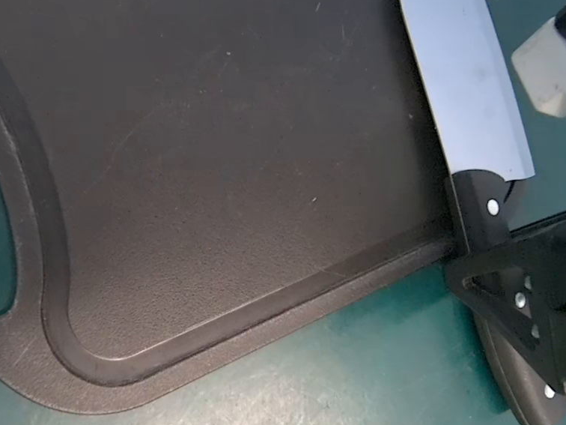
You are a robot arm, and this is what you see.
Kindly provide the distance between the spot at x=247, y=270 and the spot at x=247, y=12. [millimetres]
111
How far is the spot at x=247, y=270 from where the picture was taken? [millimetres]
227
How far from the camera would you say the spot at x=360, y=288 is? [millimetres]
256
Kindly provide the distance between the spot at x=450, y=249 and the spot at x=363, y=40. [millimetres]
111
